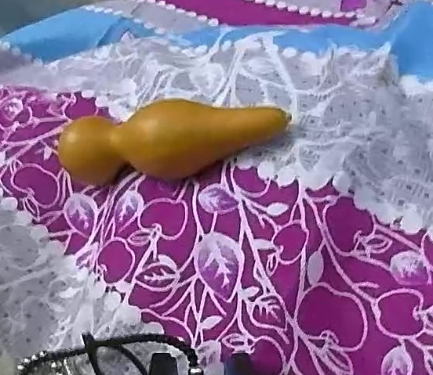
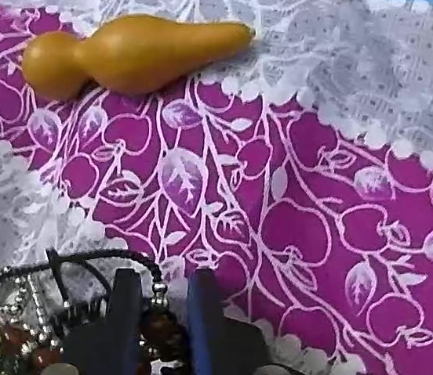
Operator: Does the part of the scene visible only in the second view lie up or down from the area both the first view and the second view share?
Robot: Down
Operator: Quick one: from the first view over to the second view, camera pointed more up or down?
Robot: Down
